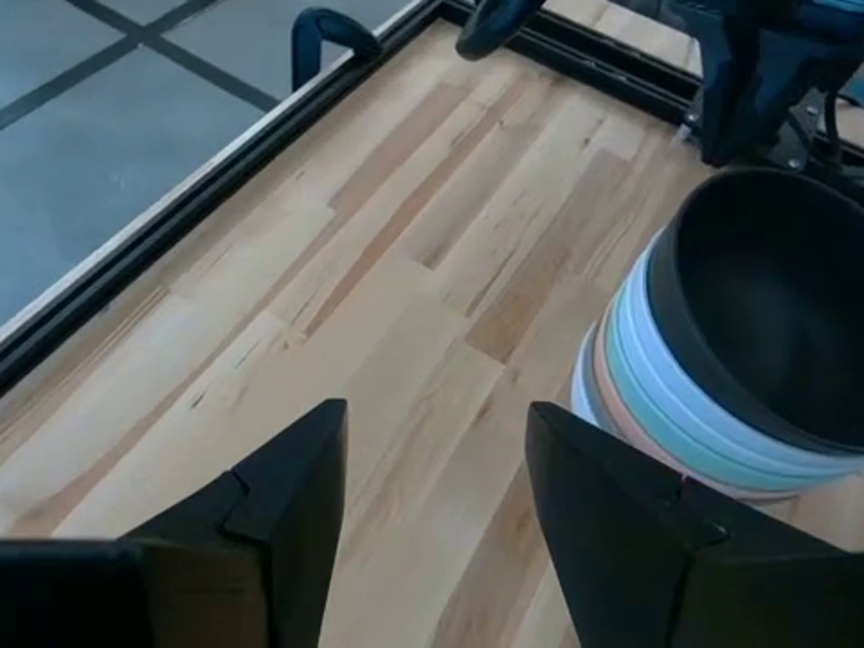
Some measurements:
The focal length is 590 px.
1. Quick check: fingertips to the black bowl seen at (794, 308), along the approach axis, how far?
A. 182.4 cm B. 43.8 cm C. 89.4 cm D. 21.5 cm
D. 21.5 cm
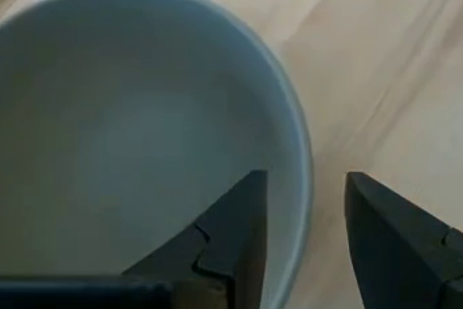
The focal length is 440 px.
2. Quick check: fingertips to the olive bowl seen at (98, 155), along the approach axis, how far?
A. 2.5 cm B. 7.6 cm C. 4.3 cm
B. 7.6 cm
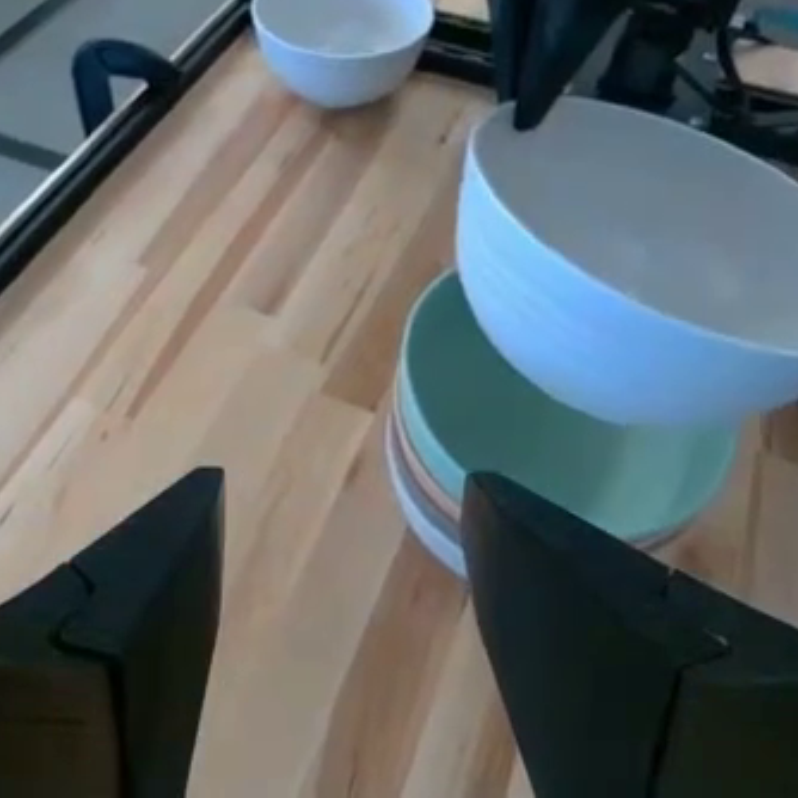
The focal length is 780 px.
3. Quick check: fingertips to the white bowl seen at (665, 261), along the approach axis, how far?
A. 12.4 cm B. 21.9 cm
B. 21.9 cm
